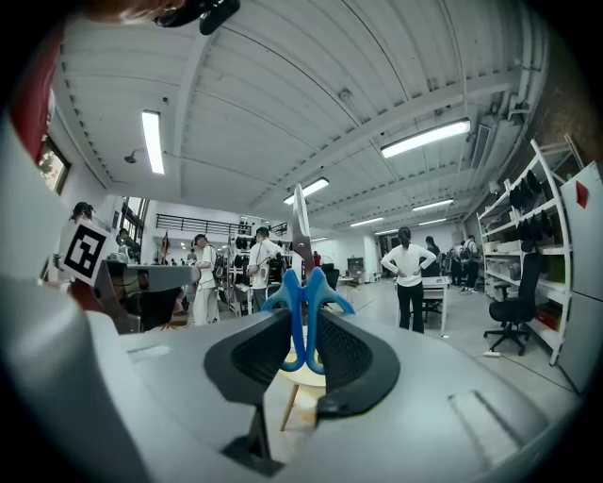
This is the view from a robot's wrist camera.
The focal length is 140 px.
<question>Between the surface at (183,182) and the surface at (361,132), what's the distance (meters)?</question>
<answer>3.350 meters</answer>
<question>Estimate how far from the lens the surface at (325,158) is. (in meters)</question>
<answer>1.900 meters</answer>
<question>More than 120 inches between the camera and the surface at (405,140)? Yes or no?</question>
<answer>No</answer>
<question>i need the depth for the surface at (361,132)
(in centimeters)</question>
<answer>145.8 centimeters</answer>
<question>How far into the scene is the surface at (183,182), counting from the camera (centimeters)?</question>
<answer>232.5 centimeters</answer>
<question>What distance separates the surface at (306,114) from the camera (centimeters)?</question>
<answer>134.4 centimeters</answer>
